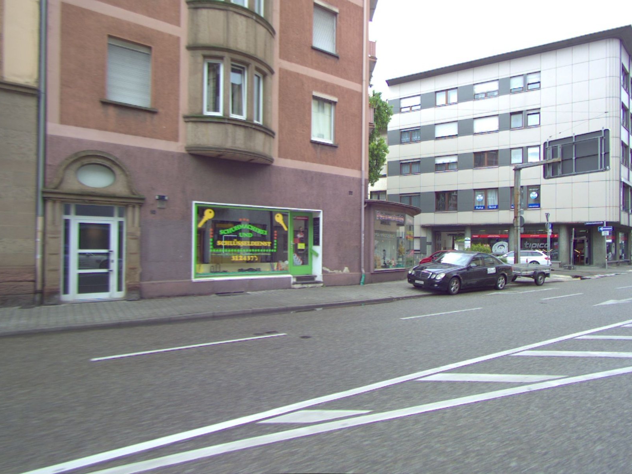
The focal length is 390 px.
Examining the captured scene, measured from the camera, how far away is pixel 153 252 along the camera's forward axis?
35.5 ft

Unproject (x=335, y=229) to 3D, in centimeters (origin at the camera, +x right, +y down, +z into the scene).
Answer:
(74, -28, 1444)

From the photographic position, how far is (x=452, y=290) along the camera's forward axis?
1371 centimetres

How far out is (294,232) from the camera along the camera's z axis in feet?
51.0

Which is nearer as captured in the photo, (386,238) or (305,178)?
(305,178)

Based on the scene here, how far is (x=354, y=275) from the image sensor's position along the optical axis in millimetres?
14807

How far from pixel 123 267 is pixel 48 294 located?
5.68 feet

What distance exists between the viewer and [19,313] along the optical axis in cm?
820

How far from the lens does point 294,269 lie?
553 inches

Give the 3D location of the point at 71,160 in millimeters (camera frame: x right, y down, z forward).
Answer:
(-6070, -1821, 9699)

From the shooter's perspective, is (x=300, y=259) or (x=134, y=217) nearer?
(x=134, y=217)

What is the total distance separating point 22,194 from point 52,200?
1.98 feet

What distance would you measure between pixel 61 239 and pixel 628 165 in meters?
43.9

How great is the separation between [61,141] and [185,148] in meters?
3.01

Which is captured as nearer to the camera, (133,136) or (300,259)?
(133,136)

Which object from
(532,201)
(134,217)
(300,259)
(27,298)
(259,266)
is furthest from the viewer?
(532,201)

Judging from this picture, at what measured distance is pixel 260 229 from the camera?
1276 centimetres

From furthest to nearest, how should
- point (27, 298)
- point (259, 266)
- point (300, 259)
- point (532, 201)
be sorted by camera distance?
1. point (532, 201)
2. point (300, 259)
3. point (259, 266)
4. point (27, 298)

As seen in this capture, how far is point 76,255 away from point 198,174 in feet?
12.5

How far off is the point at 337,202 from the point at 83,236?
26.8ft

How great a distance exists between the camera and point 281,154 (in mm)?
13076

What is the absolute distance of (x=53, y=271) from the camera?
9.48 m

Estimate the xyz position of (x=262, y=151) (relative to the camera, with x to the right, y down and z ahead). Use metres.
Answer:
(-1.69, -2.61, 12.38)
